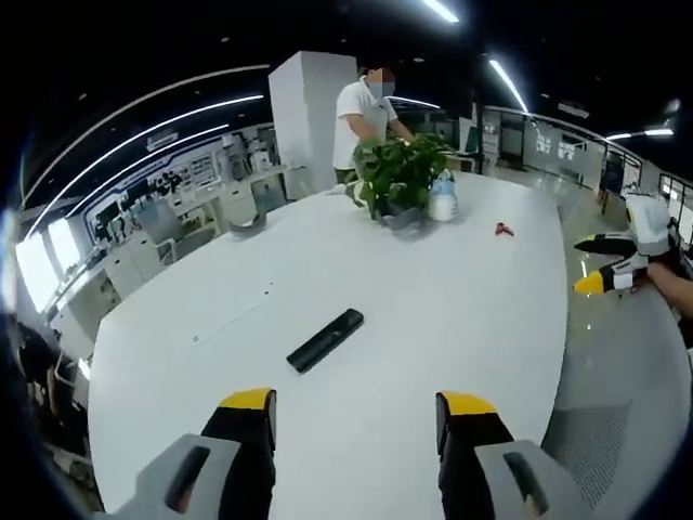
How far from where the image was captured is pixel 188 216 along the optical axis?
5.824 ft

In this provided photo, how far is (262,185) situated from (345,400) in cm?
275.8

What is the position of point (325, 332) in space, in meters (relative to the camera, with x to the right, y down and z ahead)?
(-0.057, 0.095, 0.387)

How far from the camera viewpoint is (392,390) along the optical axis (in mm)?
296

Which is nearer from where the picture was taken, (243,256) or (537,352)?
(537,352)

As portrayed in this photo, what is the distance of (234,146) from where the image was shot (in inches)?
163.96

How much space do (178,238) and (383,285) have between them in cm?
189.2

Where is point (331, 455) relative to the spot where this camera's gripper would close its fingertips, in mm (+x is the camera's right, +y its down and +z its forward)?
(-31, 174, 99)

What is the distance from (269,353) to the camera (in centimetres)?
36.8

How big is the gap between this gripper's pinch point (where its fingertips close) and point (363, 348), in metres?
0.25

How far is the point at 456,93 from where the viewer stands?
1708mm

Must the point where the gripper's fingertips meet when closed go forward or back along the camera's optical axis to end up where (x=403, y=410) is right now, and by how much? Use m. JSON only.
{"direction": "forward", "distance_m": 0.144}

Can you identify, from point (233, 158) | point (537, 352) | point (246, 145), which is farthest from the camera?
point (246, 145)

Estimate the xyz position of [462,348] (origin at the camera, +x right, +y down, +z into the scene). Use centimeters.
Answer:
(17.0, 11.5, 33.3)

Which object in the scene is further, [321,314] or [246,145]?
[246,145]

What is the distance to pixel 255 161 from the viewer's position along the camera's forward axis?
2.51 m

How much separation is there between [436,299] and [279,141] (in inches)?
123.91

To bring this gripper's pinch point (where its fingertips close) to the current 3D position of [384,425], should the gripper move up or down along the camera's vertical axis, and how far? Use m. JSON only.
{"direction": "down", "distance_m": 0.143}

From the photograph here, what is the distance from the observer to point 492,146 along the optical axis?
169.89 inches

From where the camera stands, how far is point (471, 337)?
0.35 m

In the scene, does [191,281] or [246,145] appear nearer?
[191,281]

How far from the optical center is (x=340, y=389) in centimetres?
30.6

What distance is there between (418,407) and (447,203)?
614mm

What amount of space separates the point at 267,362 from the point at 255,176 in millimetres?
2585

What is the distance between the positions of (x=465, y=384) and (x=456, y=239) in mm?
439

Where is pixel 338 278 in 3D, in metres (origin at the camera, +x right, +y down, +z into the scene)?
(-0.046, 0.003, 0.524)

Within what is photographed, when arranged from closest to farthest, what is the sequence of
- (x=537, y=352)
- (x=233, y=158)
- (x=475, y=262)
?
(x=537, y=352) < (x=475, y=262) < (x=233, y=158)
